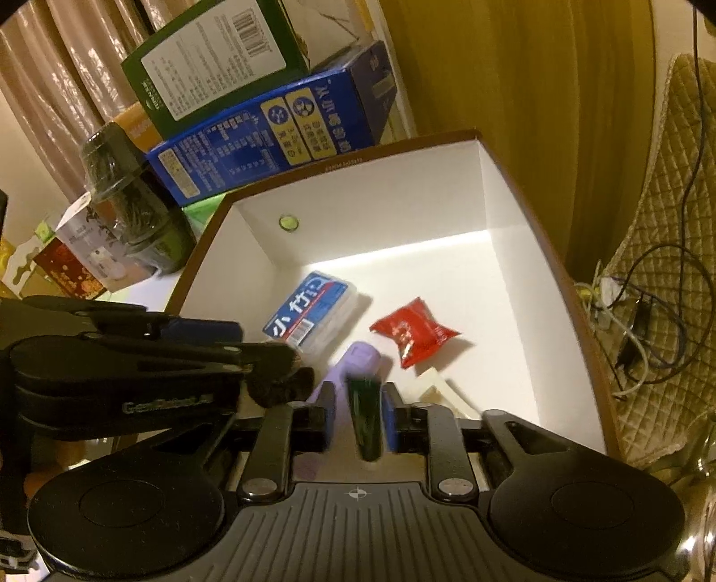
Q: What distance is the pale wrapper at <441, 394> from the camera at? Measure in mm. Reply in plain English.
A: 211 mm.
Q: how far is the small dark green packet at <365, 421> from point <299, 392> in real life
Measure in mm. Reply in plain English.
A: Around 138 mm.
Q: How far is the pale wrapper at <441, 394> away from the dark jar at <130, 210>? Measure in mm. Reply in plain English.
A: Somewhere around 462 mm.
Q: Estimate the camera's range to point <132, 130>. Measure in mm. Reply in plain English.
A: It's roughly 326 mm from the lens.
